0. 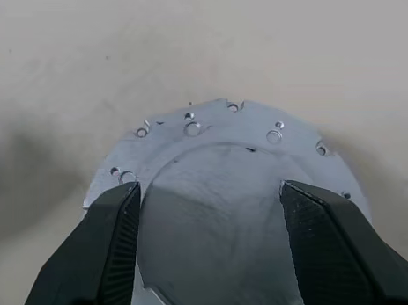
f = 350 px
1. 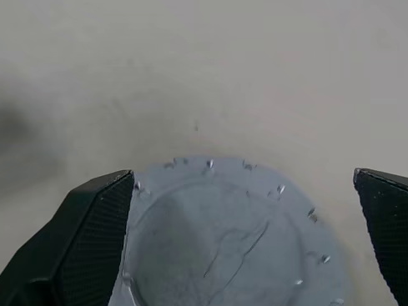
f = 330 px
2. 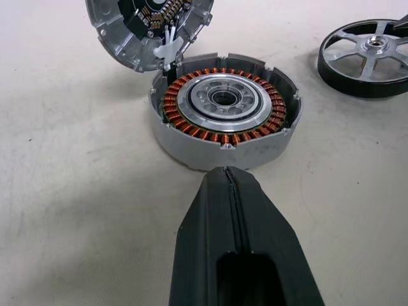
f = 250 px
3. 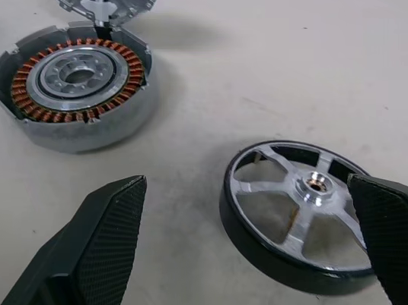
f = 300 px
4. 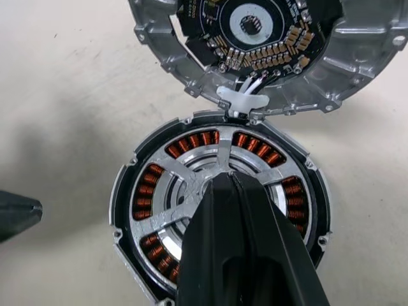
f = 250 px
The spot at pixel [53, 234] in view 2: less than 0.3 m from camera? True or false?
True
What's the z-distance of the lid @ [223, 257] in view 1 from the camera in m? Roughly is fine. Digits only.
0.12
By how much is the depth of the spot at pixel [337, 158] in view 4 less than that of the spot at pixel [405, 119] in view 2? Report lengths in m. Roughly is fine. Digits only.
0.04
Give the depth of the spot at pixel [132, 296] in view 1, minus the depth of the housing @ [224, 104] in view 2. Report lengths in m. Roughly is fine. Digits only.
-0.05
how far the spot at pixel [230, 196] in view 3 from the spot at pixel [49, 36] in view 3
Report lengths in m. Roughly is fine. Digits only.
0.16
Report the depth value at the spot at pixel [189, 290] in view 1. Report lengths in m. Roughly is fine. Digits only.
0.12
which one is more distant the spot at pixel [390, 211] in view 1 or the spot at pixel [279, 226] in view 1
spot at pixel [279, 226] in view 1
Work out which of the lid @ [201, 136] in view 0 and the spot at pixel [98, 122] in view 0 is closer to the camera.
lid @ [201, 136] in view 0
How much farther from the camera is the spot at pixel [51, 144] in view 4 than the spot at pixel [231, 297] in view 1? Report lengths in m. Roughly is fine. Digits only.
0.05
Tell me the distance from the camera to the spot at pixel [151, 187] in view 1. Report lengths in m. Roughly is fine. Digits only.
0.14
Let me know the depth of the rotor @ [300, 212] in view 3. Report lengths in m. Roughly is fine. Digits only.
0.13
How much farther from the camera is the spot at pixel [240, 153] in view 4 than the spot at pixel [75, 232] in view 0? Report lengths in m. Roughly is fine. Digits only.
0.05
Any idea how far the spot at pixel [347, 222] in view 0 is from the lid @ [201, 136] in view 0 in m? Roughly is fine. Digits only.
0.05
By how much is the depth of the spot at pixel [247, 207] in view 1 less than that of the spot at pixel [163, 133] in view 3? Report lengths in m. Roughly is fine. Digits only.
0.05
